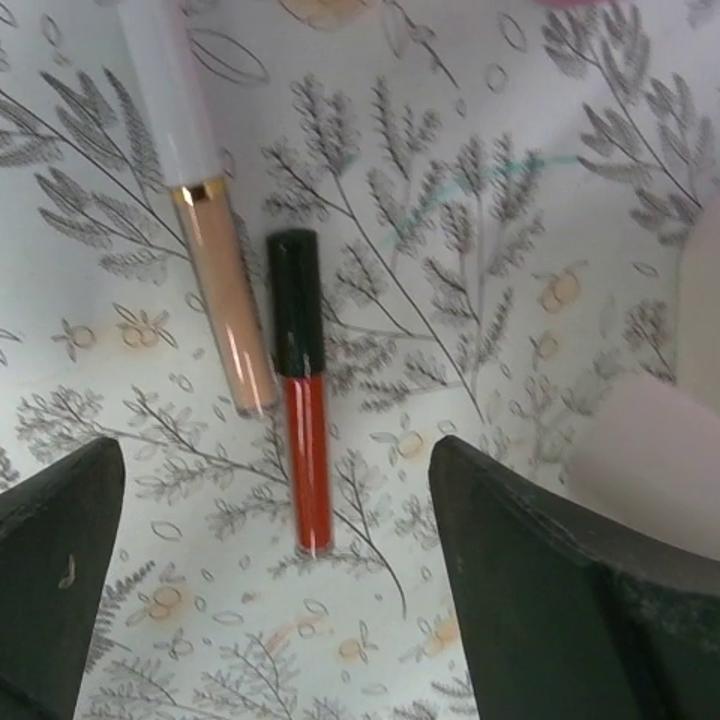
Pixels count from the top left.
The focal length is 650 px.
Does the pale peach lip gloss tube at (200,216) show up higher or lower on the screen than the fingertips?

higher

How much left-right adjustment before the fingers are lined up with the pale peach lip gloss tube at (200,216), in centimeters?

left 1.8 cm

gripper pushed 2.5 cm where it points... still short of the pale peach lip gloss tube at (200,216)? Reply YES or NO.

YES

